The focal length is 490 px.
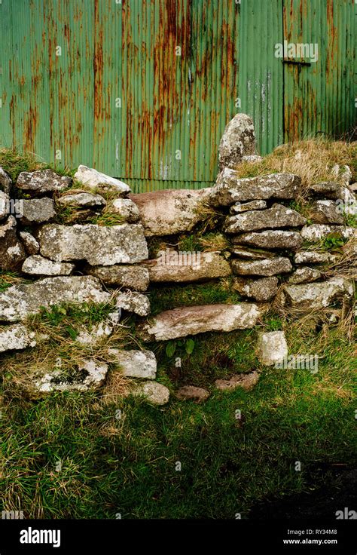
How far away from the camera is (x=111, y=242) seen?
5.21m

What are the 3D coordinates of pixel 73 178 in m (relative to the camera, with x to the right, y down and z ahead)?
(-1.18, -1.11, 5.48)

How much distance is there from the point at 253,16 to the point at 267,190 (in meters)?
3.97

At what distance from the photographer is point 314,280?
596 cm

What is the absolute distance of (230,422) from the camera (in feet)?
16.1

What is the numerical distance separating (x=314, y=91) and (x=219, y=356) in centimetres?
544

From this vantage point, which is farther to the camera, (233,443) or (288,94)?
(288,94)

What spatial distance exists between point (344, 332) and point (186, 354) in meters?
1.90

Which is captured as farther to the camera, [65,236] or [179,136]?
[179,136]

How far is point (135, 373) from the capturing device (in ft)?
16.2

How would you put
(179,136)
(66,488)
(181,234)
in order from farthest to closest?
(179,136) → (181,234) → (66,488)

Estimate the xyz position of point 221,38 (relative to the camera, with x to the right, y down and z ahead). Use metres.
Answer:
(0.71, -3.93, 8.02)

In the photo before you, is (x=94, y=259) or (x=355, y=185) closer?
(x=94, y=259)

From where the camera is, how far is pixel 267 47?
819 cm

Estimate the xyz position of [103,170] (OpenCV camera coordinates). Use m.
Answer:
(-1.25, -1.80, 8.16)

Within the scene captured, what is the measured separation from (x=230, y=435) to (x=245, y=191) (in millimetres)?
2815

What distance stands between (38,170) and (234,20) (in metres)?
4.79

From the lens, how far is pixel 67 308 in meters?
4.90

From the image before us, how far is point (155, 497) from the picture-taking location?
13.9 feet

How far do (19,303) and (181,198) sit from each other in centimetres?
241

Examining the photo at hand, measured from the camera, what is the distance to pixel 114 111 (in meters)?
8.03

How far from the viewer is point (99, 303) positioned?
5.02 metres

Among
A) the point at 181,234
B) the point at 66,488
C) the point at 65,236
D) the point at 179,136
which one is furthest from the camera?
the point at 179,136
